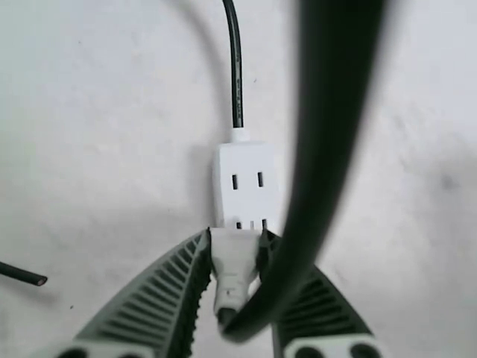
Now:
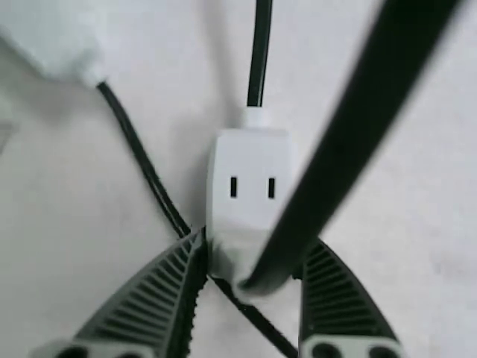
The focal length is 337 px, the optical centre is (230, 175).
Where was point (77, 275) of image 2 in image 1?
out of view
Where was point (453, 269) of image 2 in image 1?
[168, 203]
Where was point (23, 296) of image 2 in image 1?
out of view
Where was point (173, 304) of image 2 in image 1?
on the gripper
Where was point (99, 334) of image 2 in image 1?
on the gripper
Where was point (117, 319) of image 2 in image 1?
on the gripper
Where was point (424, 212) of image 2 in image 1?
[131, 165]
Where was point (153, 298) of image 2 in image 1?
on the gripper
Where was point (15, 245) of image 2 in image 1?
out of view
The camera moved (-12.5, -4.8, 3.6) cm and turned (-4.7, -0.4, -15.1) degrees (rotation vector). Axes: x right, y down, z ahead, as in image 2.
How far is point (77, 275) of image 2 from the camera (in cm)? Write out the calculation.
Same point in image 1: out of view, so can't triangulate
Estimated depth ≈ 13.7 cm
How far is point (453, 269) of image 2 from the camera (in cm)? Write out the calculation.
Same point in image 1: (168, 203)
Lens distortion: small
Without the rotation = (168, 203) rotated by (4.7, 0.4, 15.1) degrees = (169, 159)
Parallax in x = 169 - 453 = -284 px
Pixels from centre = 169 - 230 = -61 px
Depth = (focal length * move right - pixels from centre * move ahead) / parallax = (337 * (-12.5) - (-61) * 3.6) / (-284) = (-4212.5 - (-219.6)) / (-284) = -3992.9 / (-284) = 14.1 cm
